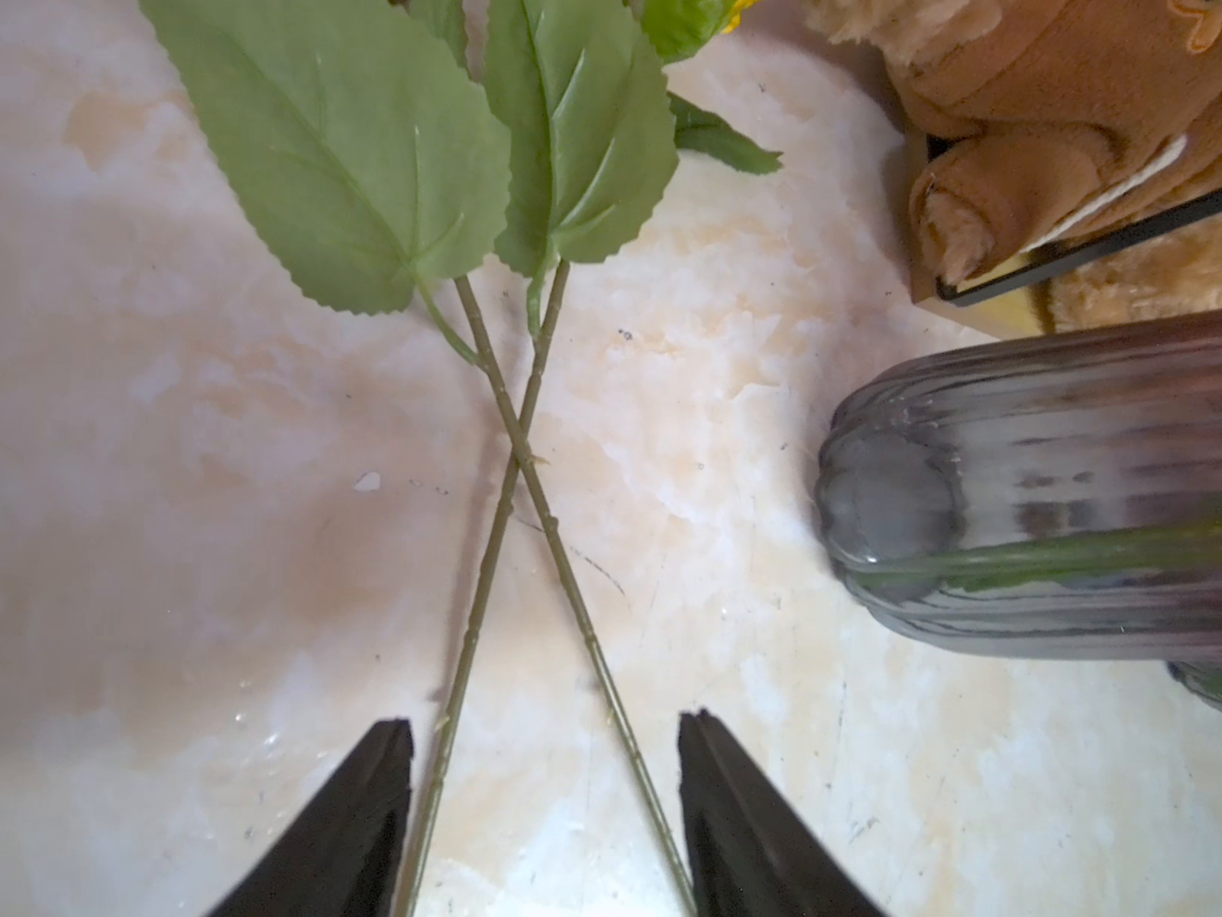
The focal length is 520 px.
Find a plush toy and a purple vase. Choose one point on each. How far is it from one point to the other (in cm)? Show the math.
Plush toy: at (1040, 119), depth ~ 20.0 cm
Purple vase: at (1040, 491), depth ~ 13.9 cm
Gap in the image plane ~ 14.4 cm
Depth gap = 20.0 - 13.9 = 6.1 cm
Distance = sqrt(gap in the image plane**2 + depth gap**2) = sqrt(14.4**2 + 6.1**2) = 15.6 cm
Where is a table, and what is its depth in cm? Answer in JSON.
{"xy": [79, 476], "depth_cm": 12.2}
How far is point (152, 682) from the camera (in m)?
0.12
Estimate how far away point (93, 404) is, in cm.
12.5
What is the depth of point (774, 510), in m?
0.20
